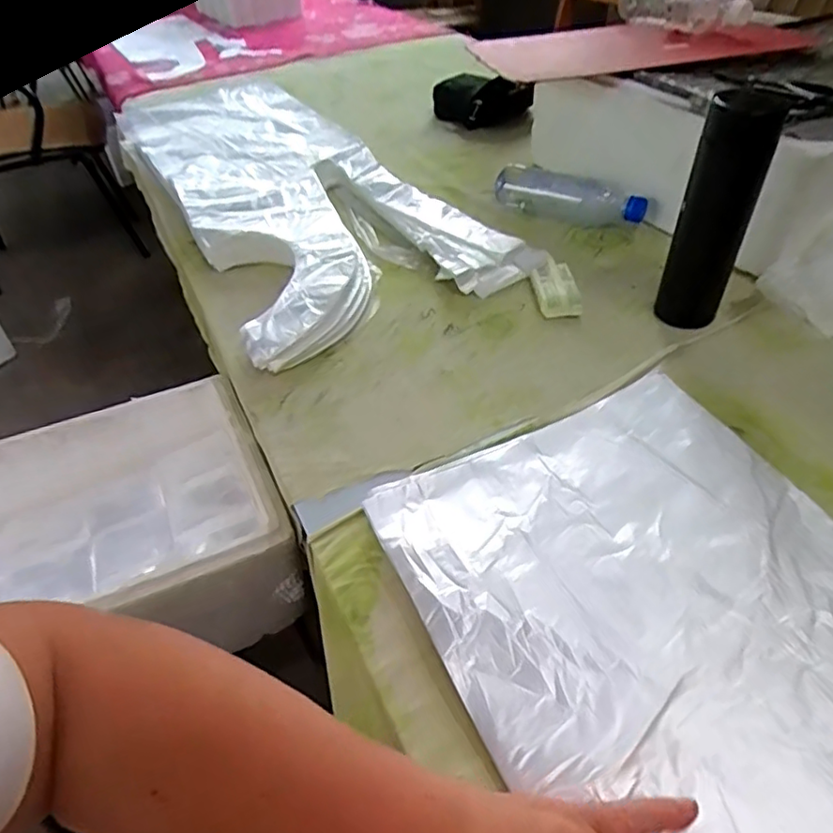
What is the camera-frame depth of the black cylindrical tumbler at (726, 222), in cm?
59.4
